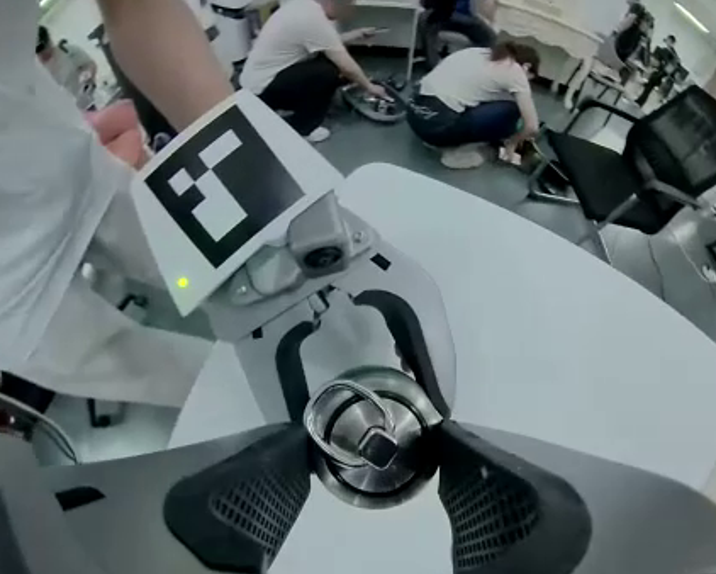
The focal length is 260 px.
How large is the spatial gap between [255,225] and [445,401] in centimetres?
11.3

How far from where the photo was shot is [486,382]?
222 mm

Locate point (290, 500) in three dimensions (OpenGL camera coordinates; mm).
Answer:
(-27, -80, -78)

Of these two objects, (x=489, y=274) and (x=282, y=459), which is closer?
(x=282, y=459)

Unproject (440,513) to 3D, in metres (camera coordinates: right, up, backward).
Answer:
(0.073, -0.206, -0.178)

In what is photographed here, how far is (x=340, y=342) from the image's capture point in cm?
23.0

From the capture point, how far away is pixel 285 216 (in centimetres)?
9.2

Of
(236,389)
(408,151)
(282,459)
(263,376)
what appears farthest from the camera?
(408,151)

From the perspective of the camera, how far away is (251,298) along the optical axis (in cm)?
10.8

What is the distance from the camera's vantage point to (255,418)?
20.3cm

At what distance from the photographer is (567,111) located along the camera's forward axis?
5.577ft

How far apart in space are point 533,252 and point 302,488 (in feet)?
1.044

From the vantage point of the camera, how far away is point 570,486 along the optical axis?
3.6cm

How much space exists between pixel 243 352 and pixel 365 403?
63 mm

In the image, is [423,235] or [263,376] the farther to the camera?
[423,235]

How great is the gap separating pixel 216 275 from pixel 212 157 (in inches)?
1.72

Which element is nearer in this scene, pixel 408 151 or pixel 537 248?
pixel 537 248

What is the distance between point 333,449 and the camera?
0.089m

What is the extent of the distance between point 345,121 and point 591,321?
171.3cm

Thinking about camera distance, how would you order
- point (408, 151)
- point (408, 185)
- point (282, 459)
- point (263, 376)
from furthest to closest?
point (408, 151)
point (408, 185)
point (263, 376)
point (282, 459)

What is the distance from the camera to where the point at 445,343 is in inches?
4.65

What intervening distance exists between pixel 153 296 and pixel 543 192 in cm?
214.9

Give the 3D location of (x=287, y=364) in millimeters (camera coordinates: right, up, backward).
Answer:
(-36, -39, -125)
